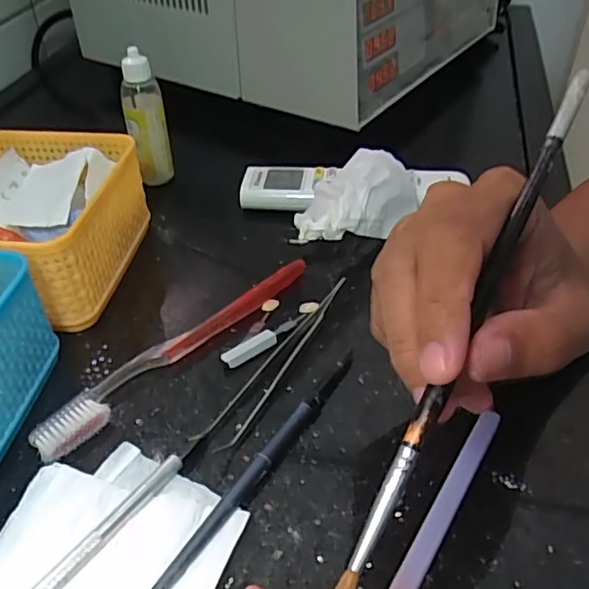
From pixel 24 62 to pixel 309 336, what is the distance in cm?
66.5

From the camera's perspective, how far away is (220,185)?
644 mm

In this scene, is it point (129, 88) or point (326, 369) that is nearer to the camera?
point (326, 369)

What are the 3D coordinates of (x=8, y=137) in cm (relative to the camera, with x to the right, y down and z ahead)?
(-19.8, -10.8, 40.1)

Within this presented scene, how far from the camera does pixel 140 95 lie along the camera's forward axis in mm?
466

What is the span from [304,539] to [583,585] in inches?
4.31

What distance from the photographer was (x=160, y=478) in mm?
256

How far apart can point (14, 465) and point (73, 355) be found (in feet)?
0.253

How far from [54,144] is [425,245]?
31.0 centimetres

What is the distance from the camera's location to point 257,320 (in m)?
0.344

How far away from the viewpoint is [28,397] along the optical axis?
28.9 cm

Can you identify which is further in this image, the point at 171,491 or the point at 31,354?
the point at 31,354

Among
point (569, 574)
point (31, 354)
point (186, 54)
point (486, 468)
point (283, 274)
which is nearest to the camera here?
point (569, 574)

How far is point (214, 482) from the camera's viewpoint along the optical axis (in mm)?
262

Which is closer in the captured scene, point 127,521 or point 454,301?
point 454,301

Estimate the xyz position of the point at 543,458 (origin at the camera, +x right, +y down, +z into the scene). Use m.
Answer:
(0.114, 0.075, 0.270)

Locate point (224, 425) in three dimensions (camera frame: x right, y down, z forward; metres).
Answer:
(-0.035, 0.065, 0.286)

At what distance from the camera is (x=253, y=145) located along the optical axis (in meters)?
0.606

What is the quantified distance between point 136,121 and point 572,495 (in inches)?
15.53

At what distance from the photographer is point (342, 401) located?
29.8 cm

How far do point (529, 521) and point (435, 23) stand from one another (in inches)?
20.08

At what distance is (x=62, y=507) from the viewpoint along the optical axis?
242mm

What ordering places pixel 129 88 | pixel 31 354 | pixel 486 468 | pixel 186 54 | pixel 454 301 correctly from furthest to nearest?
pixel 186 54, pixel 129 88, pixel 31 354, pixel 486 468, pixel 454 301
